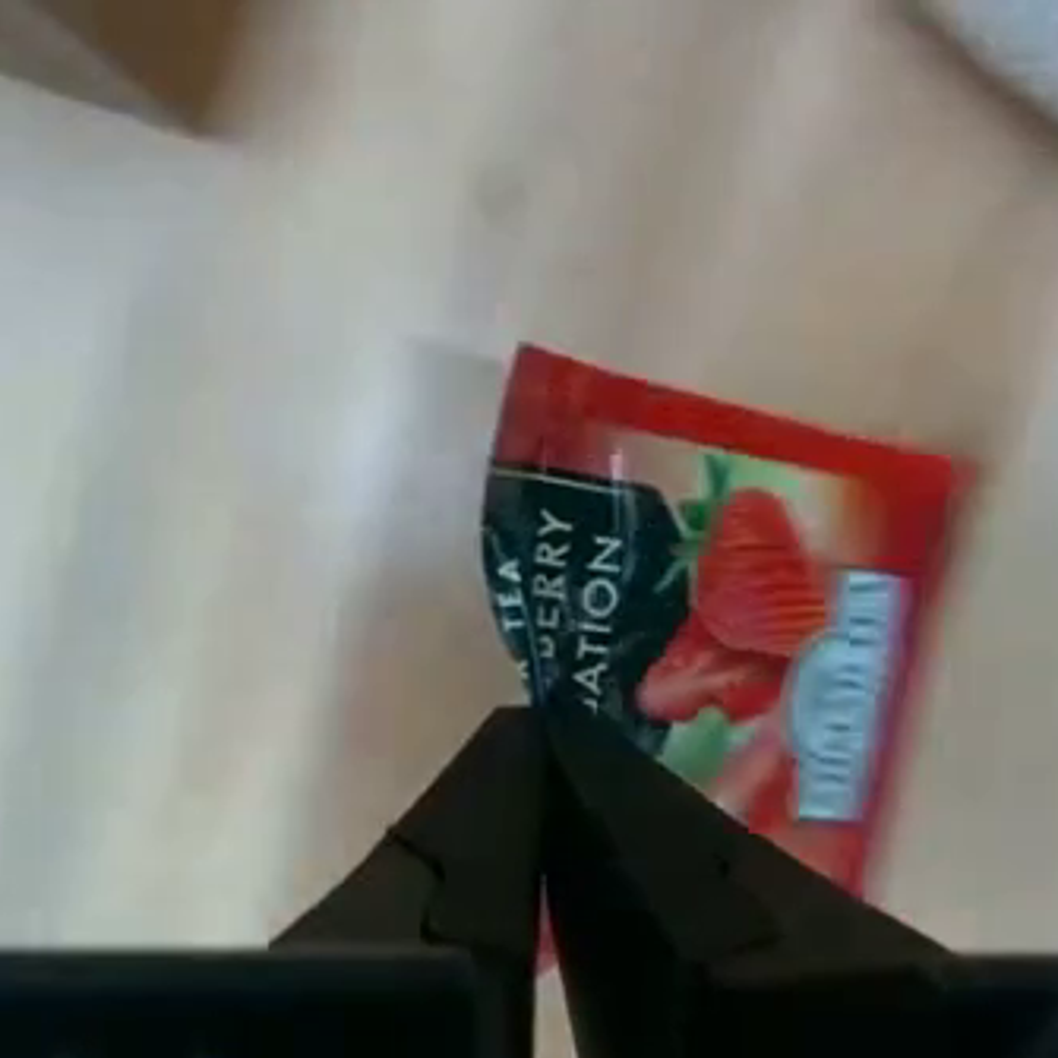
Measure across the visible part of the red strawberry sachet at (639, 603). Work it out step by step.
Actual size ≈ 6.0 cm
Opposite edges: (484, 562), (911, 677)
Size in pixels = √((911 − 484)² + (677 − 562)²) = 442 px
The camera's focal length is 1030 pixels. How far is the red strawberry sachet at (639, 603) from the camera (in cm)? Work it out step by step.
Distance from the camera = focal length × actual size ÷ size in pixels = 1030 × 6.0 ÷ 442 = 14.0 cm
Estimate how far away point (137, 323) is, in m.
0.16
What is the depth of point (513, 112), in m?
0.15
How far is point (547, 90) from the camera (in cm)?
14.4
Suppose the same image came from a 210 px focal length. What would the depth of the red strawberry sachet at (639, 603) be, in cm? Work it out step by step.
Distance from the camera = focal length × actual size ÷ size in pixels = 210 × 6.0 ÷ 442 = 2.9 cm
